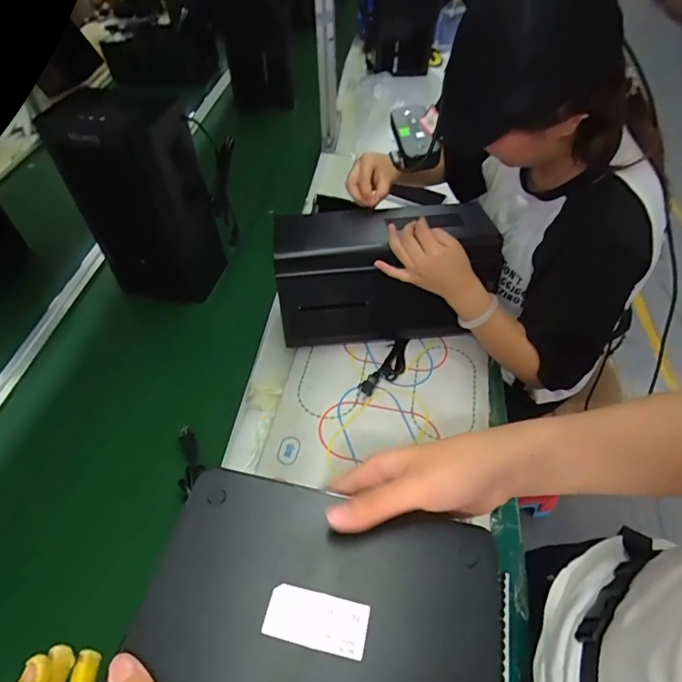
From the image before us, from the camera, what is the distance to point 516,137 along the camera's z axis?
0.553m

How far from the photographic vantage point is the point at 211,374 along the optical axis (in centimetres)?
101.1

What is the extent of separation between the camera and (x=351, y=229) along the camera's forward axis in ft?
2.533

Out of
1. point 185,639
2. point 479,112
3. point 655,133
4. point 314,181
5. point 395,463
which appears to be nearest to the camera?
point 185,639

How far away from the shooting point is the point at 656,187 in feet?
1.946

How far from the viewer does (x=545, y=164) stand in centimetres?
62.3

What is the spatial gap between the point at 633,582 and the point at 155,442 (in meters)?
0.914

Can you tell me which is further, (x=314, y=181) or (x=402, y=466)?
(x=314, y=181)

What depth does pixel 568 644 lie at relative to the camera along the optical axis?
38.8 cm

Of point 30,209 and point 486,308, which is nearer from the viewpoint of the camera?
point 486,308

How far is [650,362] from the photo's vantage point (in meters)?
1.783

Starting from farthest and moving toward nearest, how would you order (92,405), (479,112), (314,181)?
(314,181), (92,405), (479,112)

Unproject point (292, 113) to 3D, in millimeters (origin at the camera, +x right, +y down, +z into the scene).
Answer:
(-166, -775, 1547)

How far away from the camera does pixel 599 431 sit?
0.311 m

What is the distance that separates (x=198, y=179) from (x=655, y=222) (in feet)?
2.428

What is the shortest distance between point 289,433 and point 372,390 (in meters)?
0.153

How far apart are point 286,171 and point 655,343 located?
1530mm

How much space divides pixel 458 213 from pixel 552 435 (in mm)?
527

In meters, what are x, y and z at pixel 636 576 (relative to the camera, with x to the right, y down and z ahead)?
(0.247, 0.198, 0.381)

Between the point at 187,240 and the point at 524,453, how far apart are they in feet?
2.360

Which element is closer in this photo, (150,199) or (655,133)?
(655,133)

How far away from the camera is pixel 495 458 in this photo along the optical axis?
0.288 meters

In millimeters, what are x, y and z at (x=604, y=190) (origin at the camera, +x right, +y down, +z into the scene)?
(344, -197, 593)
